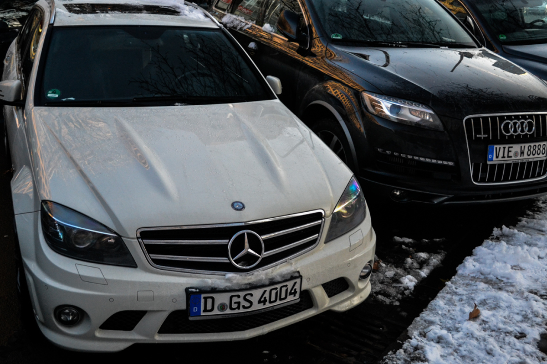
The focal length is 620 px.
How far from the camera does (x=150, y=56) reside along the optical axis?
4.05 meters

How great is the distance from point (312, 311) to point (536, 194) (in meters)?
2.53

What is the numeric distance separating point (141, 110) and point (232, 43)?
114 cm

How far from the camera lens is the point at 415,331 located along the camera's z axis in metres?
3.36

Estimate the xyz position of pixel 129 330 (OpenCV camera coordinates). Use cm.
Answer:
(-62, 64, 269)

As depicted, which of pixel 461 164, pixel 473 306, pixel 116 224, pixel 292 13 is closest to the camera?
pixel 116 224

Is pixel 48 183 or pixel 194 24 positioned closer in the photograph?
pixel 48 183

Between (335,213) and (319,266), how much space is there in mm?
283

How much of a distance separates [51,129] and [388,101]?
7.71ft

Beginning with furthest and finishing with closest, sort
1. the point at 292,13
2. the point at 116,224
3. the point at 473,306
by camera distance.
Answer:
the point at 292,13
the point at 473,306
the point at 116,224

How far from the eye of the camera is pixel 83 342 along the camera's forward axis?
2686mm

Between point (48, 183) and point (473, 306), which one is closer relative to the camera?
point (48, 183)

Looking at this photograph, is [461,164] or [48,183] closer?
[48,183]

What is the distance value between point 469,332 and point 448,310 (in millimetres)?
247

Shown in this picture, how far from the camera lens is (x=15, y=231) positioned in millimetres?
2950

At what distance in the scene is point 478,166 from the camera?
4358 millimetres

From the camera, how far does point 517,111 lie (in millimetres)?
4433

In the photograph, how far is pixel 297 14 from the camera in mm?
5570

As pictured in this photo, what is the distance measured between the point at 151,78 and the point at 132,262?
1620 mm

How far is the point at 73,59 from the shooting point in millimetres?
3898

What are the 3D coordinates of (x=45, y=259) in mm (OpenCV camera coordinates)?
(-974, 331, 2652)

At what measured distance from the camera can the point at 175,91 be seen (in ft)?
12.7

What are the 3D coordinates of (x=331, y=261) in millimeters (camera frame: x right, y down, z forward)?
(277, 379, 2940)
